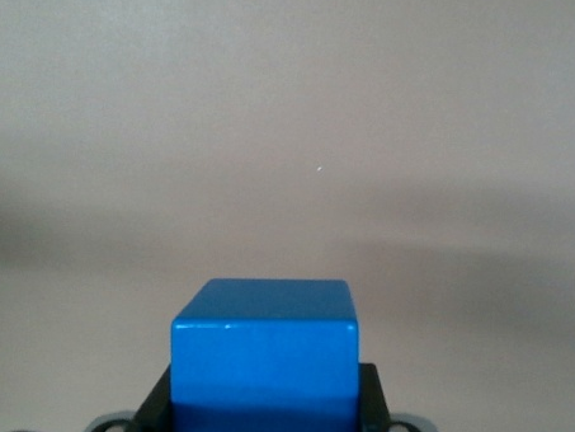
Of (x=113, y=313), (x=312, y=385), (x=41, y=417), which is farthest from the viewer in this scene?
(x=41, y=417)

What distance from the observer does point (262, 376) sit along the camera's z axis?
0.131 m

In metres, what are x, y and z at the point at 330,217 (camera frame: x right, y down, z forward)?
(0.036, 0.001, 0.408)

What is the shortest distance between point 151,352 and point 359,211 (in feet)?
0.751

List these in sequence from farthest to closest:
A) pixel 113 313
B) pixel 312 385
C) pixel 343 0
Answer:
pixel 113 313 > pixel 343 0 > pixel 312 385

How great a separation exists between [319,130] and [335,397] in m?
0.288

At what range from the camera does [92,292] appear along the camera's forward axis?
0.447 meters

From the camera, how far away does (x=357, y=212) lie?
1.326 ft

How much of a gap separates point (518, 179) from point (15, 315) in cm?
45.7

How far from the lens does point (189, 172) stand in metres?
0.413

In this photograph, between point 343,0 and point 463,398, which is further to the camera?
point 463,398

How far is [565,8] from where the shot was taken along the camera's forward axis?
13.86 inches

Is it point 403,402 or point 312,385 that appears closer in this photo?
point 312,385

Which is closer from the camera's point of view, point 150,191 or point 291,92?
point 291,92

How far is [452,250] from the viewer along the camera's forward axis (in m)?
0.402

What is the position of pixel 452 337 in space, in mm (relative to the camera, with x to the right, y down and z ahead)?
(143, 105, 418)

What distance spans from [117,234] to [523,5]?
37.5 centimetres

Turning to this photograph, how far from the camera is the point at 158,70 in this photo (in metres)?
0.397

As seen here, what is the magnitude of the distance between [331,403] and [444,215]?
29.5 cm

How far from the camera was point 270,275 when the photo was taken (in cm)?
42.5

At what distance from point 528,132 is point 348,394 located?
0.320m

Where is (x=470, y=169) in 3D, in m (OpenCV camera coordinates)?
(0.146, -0.037, 0.386)

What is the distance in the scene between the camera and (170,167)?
1.357 ft
